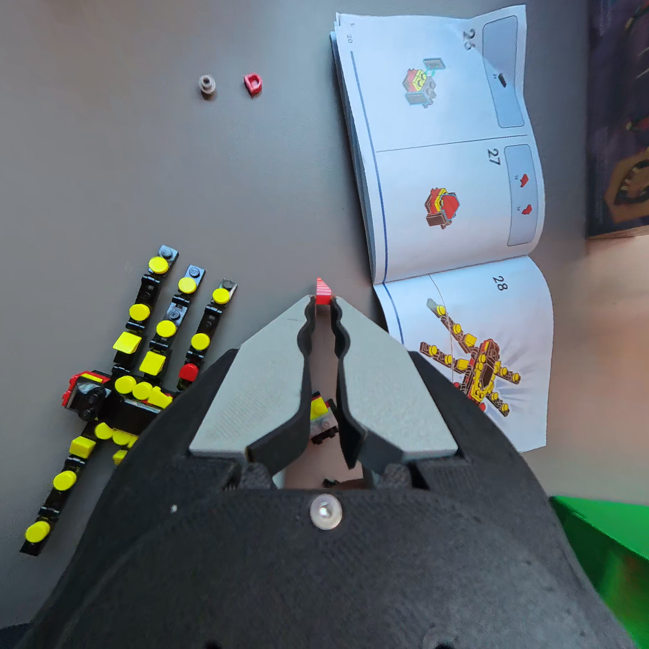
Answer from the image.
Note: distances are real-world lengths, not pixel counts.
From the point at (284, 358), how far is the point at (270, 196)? Roughly 10.0 cm.
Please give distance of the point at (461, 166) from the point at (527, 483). Roughly 15.0 cm.
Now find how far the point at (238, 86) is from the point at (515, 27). Roughly 14.9 cm.
